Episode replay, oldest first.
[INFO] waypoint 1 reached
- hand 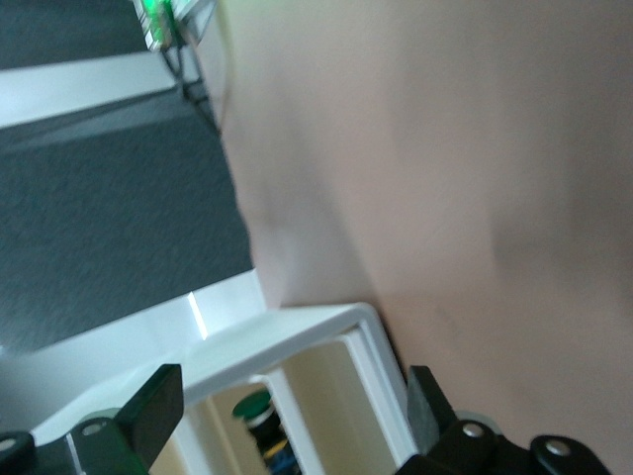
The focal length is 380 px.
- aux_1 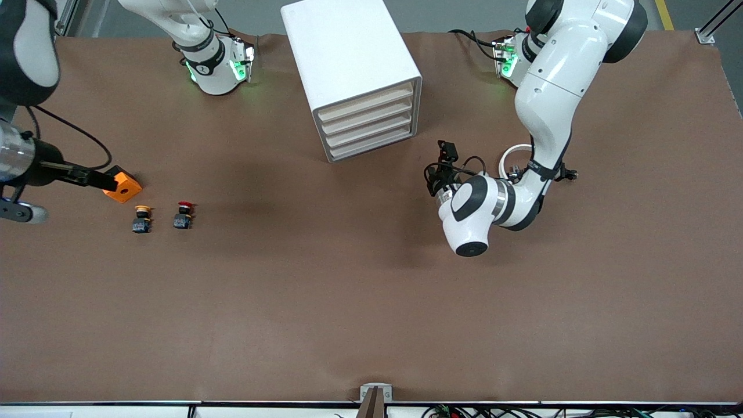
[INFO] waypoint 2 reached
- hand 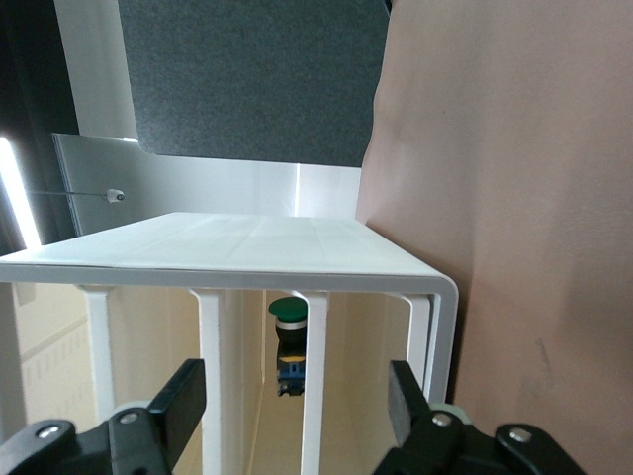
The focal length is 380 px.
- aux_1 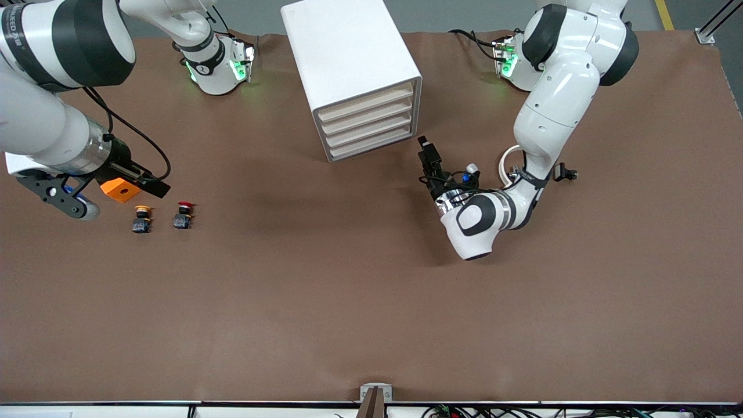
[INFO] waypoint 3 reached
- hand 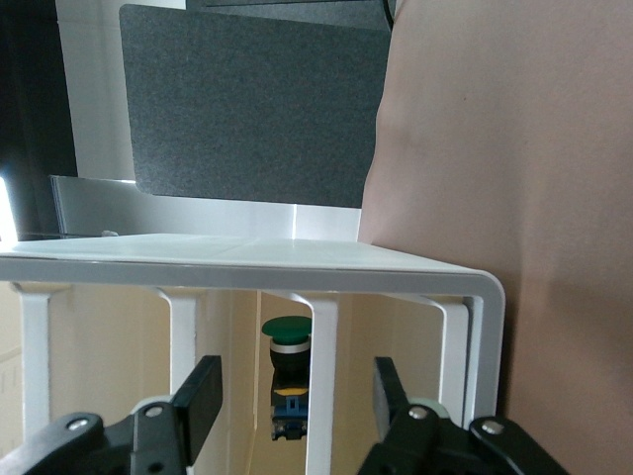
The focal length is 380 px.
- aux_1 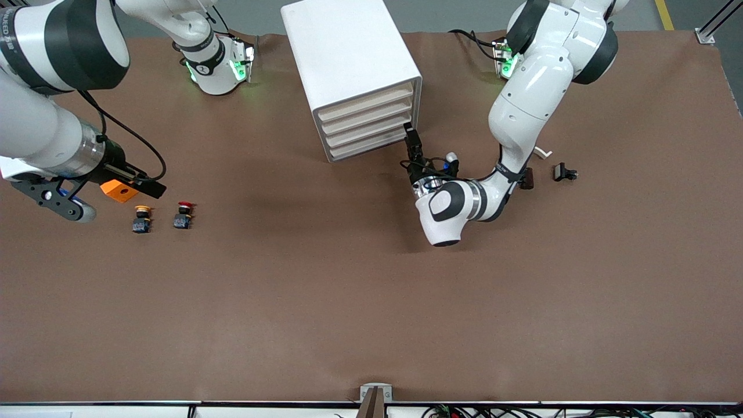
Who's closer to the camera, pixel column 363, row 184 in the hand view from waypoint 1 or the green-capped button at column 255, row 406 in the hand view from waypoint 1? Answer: Pixel column 363, row 184 in the hand view from waypoint 1
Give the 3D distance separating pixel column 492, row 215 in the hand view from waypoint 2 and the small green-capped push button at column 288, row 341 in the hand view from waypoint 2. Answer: 7.4 inches
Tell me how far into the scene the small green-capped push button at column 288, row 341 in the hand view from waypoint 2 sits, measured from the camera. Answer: 12.5 inches
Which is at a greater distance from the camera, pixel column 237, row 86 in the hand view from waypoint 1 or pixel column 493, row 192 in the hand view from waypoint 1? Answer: Pixel column 237, row 86 in the hand view from waypoint 1
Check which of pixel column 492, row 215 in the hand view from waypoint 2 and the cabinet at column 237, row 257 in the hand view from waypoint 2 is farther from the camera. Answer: The cabinet at column 237, row 257 in the hand view from waypoint 2
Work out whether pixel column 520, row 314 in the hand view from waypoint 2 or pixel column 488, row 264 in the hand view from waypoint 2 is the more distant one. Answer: Pixel column 488, row 264 in the hand view from waypoint 2
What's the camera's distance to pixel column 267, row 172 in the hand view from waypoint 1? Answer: 17.7 inches
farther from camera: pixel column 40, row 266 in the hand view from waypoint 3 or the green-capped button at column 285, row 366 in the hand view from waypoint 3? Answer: The green-capped button at column 285, row 366 in the hand view from waypoint 3
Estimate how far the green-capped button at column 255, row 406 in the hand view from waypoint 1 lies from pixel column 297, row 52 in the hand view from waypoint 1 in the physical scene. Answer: 11.2 inches
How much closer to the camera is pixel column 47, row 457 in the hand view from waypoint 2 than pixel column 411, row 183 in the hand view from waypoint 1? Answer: 4.5 inches
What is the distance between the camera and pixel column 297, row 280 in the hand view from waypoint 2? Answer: 8.9 inches
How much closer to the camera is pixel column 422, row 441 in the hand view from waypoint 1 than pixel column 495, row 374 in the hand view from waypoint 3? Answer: 2.4 inches
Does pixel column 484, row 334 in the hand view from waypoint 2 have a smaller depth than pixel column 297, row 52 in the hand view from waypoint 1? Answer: Yes
